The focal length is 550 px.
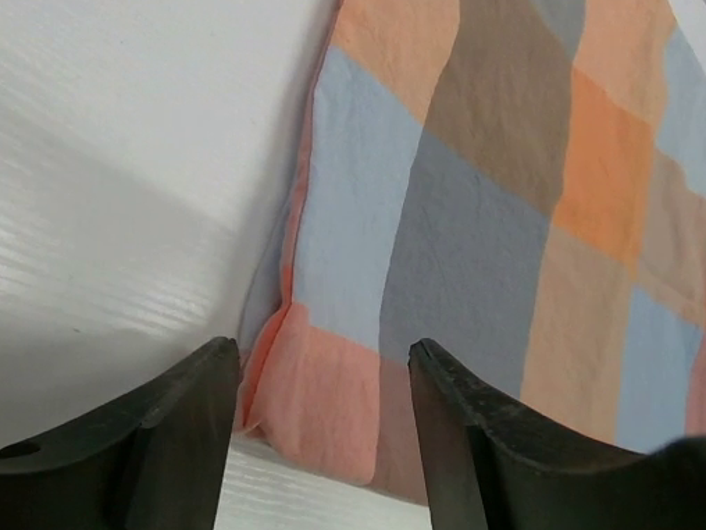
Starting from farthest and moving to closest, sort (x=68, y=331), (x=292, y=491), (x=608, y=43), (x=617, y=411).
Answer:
(x=608, y=43)
(x=617, y=411)
(x=292, y=491)
(x=68, y=331)

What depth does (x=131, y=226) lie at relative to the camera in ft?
0.517

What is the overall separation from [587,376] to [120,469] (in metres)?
0.289

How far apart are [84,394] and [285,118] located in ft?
0.364

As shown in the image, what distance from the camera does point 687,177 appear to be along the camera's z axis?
1.352 ft

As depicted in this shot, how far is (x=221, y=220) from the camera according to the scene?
175 mm

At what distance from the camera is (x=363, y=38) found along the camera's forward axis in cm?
21.9

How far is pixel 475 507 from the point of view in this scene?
80 mm

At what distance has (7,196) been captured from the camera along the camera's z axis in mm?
139

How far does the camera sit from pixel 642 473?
4.0 cm

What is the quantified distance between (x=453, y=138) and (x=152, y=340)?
16.0 centimetres

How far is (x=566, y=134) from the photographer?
0.308m

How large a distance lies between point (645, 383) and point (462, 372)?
0.294m

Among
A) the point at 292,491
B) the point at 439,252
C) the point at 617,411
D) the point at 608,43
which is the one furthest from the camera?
the point at 608,43

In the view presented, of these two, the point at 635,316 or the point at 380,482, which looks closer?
the point at 380,482

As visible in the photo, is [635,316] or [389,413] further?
[635,316]

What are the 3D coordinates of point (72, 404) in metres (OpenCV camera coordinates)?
(-0.075, 0.037, 0.143)

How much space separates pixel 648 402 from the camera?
35.3 cm

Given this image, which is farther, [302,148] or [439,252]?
[439,252]

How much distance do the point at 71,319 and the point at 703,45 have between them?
541mm

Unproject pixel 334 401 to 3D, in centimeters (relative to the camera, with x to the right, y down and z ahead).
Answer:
(-0.7, 4.8, 18.9)

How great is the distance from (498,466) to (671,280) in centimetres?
37.5

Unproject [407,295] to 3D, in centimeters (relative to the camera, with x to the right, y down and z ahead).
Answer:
(2.2, 1.3, 22.2)
